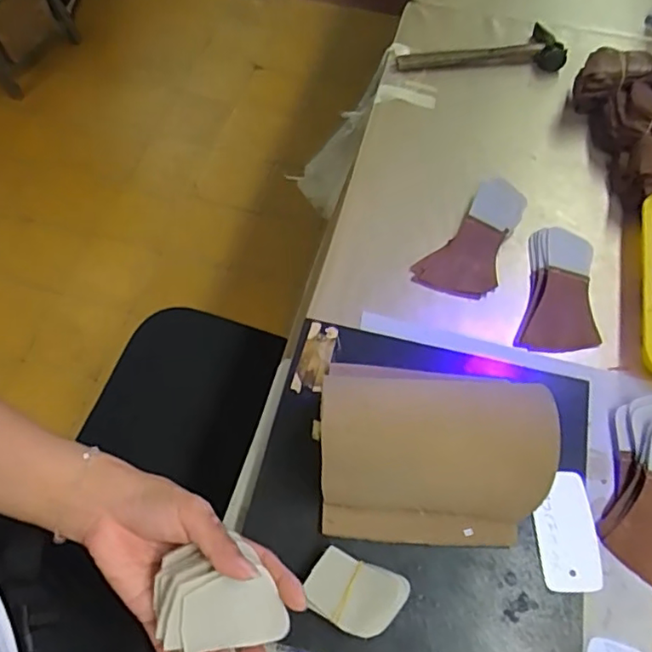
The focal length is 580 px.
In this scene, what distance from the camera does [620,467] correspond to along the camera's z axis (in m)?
0.573

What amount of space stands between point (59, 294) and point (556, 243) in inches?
50.99

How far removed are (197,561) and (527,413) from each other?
28.9 cm

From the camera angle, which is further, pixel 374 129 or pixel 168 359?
pixel 168 359

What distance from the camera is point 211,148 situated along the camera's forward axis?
180.7 cm

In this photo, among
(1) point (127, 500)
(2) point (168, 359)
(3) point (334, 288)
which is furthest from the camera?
(2) point (168, 359)

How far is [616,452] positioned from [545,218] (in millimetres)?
298

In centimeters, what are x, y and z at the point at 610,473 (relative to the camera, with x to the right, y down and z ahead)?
(28.2, 14.6, 57.3)

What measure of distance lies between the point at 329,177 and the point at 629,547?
0.692m

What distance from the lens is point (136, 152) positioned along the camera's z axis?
184.9 cm

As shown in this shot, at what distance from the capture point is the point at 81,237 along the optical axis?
1630 millimetres

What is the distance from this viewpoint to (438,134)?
2.594ft

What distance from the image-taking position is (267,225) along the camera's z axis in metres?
1.603

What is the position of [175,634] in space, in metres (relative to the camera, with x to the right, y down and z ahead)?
(-0.091, 0.186, 0.349)

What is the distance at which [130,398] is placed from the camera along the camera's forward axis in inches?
38.34

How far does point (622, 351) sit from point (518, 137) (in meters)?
0.328

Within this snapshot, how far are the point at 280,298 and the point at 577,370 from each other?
1.008 metres

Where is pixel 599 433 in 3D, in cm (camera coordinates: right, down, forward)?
(27.7, 10.9, 58.6)

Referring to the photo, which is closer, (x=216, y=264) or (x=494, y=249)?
(x=494, y=249)

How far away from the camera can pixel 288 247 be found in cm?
152.3

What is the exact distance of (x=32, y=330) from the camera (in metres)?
1.532

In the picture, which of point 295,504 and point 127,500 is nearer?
point 127,500

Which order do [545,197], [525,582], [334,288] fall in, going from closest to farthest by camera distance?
[525,582] < [334,288] < [545,197]
